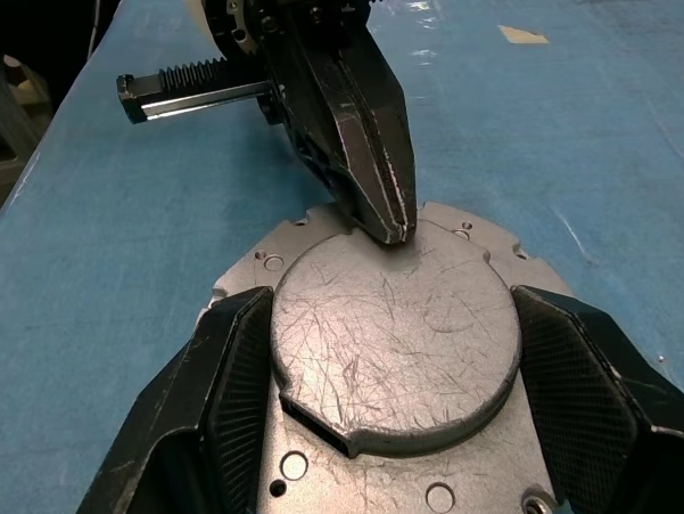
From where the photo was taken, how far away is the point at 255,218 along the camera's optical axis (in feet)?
0.618

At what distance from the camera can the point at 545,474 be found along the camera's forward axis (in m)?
0.079

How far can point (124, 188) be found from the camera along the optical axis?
20.5cm

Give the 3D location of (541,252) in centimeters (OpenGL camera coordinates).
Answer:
(7.6, 0.2, -17.1)

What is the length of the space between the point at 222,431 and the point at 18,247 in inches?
6.73

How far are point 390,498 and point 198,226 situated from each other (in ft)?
0.463

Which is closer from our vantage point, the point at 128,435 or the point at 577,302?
the point at 128,435

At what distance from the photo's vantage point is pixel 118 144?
22.8cm

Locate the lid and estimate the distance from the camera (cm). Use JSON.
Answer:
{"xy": [397, 344], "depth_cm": 9.1}

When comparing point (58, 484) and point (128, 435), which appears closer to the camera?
point (128, 435)

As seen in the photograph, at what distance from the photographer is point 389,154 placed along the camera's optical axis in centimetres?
10.6

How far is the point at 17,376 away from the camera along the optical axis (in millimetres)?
148

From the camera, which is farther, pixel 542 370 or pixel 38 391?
pixel 38 391

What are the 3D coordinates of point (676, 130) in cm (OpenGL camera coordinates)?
(16.4, 6.2, -21.9)

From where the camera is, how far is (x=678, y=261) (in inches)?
6.57

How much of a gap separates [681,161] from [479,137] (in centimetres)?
9.0

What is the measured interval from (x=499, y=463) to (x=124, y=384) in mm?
117

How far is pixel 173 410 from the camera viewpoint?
63 millimetres
